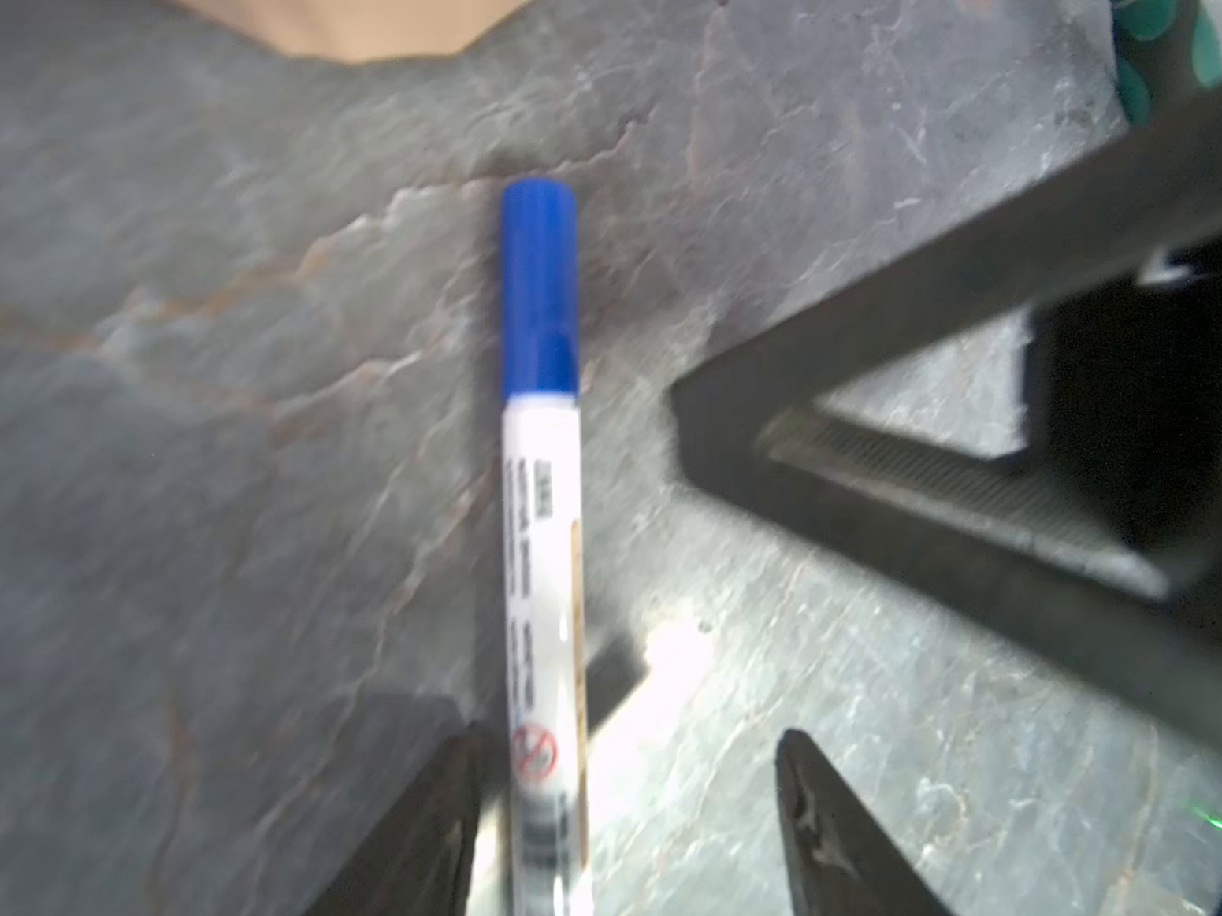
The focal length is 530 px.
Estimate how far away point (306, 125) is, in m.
0.08
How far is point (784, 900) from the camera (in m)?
0.14
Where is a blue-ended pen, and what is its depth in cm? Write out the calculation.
Pixel: (539, 270)
Edges: (505, 563), (580, 561)
Span in the image = √((580 - 505)² + (563 - 561)²) = 75 px
True span ≈ 1.3 cm
Depth = focal length · true span / span in the image = 530 · 1.3 / 75 = 9.2 cm
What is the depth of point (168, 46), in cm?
7.7
